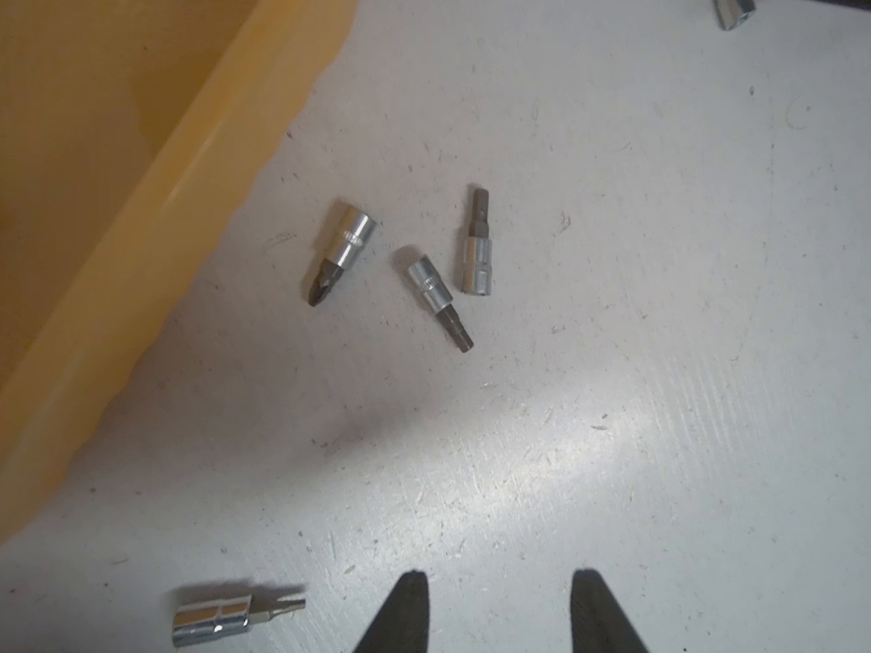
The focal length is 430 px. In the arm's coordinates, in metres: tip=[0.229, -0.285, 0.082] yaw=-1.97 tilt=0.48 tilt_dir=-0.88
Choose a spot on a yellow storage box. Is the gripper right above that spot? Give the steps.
Yellow storage box: at (102, 90)
Spot straight below the gripper: (419, 462)
Error right in the picture ~ -0.095 m
Error up in the picture ~ 0.114 m
Picture right, in the arm's axes = (cos(yaw), sin(yaw)) = (cos(-1.97), sin(-1.97)) = (-0.389, -0.921)
Picture up, in the arm's axes = (-sin(yaw), cos(yaw)) = (0.921, -0.389)
Move = error right * picture right + error up * picture up = -0.095 * (-0.389, -0.921) + 0.114 * (0.921, -0.389) = (0.142, 0.043) m
New position = tip + move = (0.229, -0.285) + (0.142, 0.043) = (0.371, -0.242) m
Distance to move = sqrt(0.142**2 + 0.043**2) = 0.148 m
Lined up (within 0.02 m)? 0.148 >= 0.02, so no
